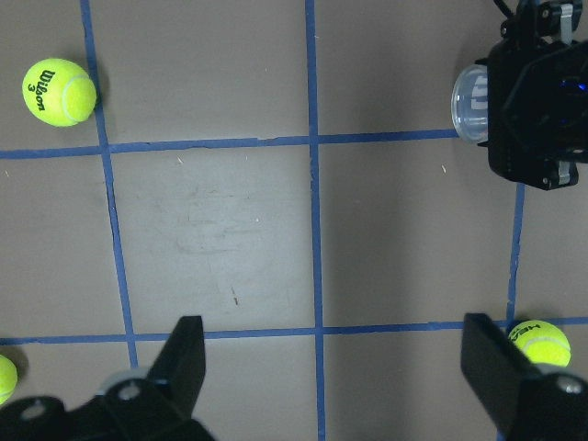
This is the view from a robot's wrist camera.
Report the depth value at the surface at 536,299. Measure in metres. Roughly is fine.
Around 0.53 m.

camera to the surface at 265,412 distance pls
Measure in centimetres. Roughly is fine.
Around 57 cm.

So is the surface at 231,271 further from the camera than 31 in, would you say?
Nope.

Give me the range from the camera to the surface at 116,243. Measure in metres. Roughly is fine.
Around 0.52 m.

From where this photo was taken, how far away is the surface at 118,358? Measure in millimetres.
Around 550 mm.

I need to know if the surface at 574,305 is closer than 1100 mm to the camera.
Yep.

